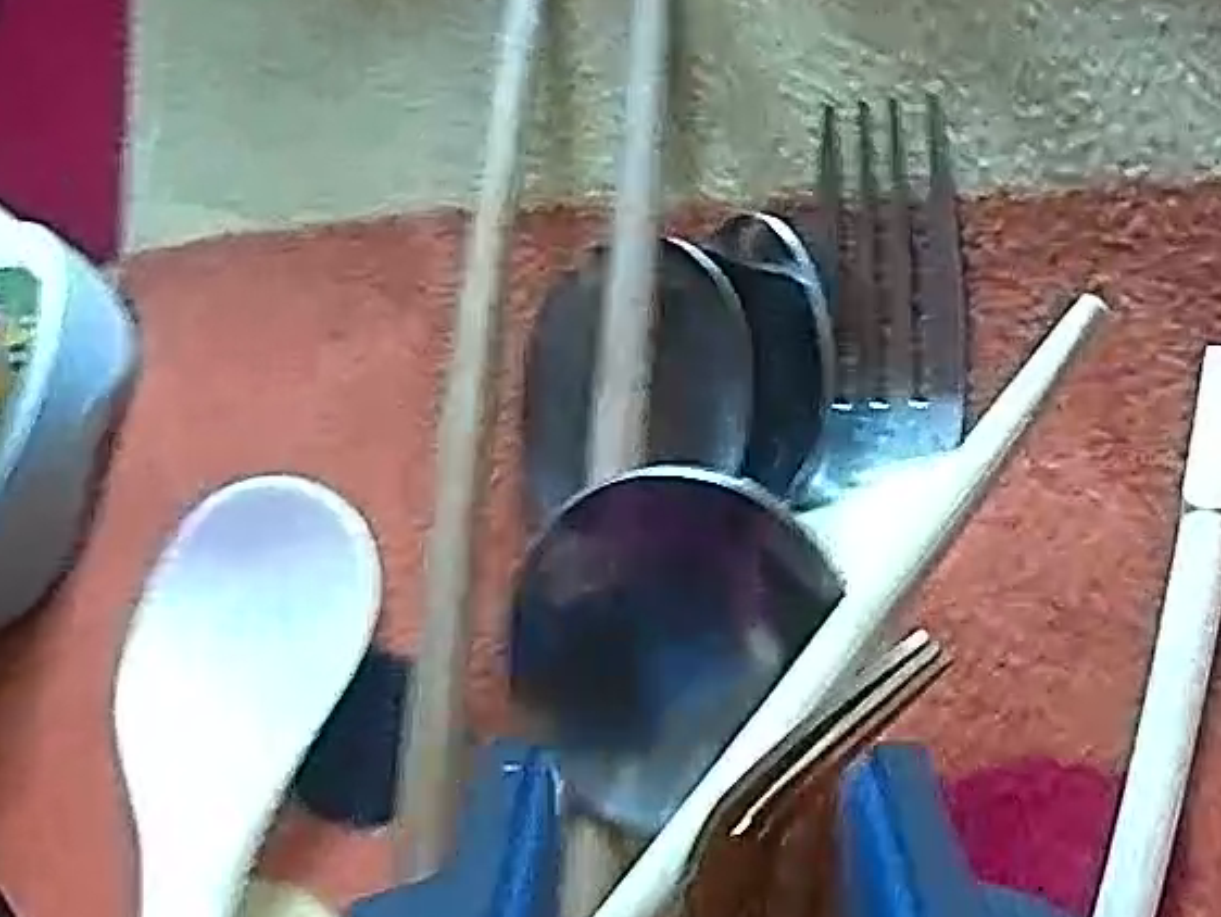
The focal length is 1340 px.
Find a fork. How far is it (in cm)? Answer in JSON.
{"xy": [887, 250], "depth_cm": 18.1}
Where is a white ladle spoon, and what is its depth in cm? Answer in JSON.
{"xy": [248, 633], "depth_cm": 20.8}
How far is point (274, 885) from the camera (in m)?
0.190
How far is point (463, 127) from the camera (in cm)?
22.9
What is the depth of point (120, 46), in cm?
27.9
